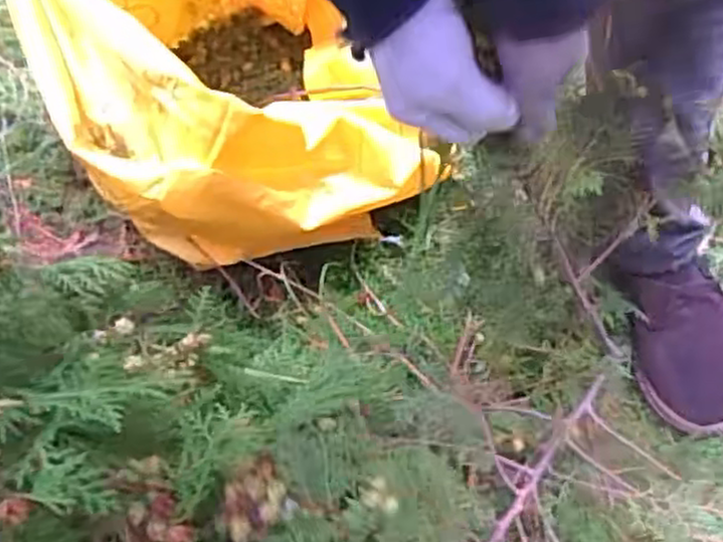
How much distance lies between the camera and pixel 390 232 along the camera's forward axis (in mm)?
789

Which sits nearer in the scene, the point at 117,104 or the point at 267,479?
the point at 267,479

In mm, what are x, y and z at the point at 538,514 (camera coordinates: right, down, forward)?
(137, 187, 561)

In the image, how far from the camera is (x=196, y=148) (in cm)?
62.5

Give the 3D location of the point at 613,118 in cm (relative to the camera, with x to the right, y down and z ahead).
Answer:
(20.1, -12.1, 57.7)

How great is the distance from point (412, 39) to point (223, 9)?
601mm

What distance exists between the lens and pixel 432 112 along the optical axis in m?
0.429

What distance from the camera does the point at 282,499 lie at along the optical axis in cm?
45.9

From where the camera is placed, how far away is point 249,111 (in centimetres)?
61.0

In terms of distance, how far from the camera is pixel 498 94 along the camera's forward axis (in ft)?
1.371

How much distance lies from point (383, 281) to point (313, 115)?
0.186 m

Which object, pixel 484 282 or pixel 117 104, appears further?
pixel 117 104

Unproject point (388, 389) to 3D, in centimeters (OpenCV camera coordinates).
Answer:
(2.5, 10.3, 64.0)

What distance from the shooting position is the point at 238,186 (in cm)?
64.5

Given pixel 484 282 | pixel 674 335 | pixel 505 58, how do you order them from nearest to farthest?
pixel 505 58
pixel 484 282
pixel 674 335

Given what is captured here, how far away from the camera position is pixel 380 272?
76.2 centimetres

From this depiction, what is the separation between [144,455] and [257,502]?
9.6 centimetres

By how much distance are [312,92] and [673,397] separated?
0.477 meters

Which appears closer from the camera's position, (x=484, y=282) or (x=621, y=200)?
(x=484, y=282)

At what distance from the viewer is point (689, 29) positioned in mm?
545

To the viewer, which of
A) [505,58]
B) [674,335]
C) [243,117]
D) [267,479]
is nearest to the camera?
[505,58]

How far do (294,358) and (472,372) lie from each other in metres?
0.166

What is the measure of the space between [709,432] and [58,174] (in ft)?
2.420
